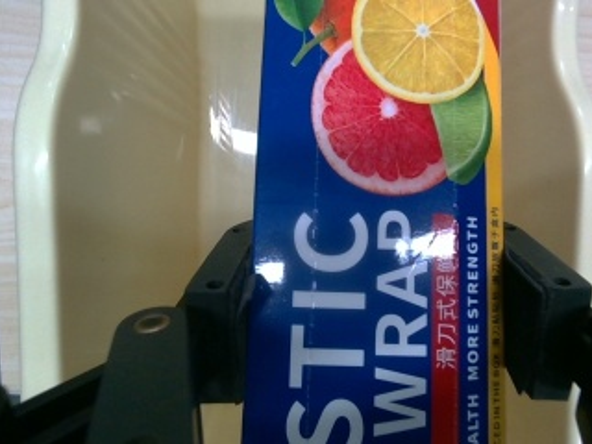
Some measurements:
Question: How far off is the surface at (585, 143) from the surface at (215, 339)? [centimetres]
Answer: 12.3cm

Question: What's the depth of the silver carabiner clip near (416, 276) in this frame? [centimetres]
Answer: I can't find the silver carabiner clip in this picture.

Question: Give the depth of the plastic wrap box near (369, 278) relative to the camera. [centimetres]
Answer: 8.1cm

